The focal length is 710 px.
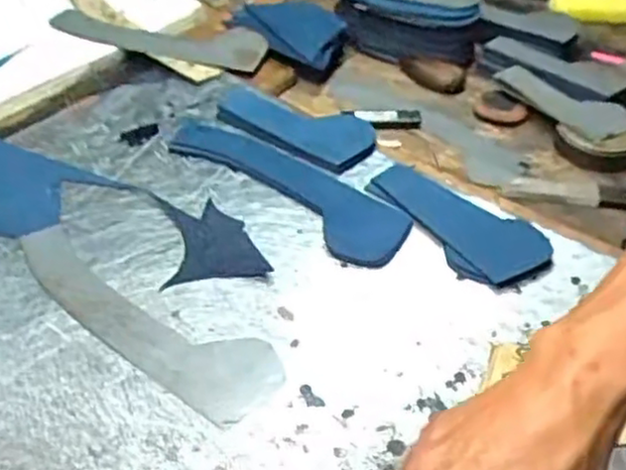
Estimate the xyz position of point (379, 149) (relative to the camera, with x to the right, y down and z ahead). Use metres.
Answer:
(0.060, -0.077, 0.639)

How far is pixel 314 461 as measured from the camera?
1.362 ft

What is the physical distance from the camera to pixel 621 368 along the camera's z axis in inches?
11.96

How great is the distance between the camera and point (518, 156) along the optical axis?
678 mm

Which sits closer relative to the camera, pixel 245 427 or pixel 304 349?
pixel 245 427

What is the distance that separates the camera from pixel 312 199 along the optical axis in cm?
58.4

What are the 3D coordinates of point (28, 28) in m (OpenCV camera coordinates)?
(-0.304, -0.221, 0.755)

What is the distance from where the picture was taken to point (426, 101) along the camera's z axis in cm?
73.2

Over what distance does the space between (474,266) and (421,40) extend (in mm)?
333

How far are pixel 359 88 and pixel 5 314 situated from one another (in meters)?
0.423

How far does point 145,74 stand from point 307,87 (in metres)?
0.167

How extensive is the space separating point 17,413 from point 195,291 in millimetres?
141

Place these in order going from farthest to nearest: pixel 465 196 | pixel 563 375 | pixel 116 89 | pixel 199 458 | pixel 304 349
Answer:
pixel 116 89 > pixel 465 196 > pixel 304 349 > pixel 199 458 > pixel 563 375

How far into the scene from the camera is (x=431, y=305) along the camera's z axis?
505mm

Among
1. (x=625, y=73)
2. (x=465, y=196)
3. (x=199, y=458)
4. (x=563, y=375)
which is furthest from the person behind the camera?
(x=625, y=73)

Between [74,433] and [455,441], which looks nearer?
[455,441]

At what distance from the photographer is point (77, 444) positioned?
0.416 meters

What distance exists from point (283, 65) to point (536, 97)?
0.863 feet

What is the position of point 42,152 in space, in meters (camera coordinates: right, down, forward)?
(-0.237, -0.072, 0.619)

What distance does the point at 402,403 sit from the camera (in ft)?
1.461

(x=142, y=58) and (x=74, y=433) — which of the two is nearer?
(x=74, y=433)

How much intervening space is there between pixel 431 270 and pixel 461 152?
19.5cm

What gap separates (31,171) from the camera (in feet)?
1.960
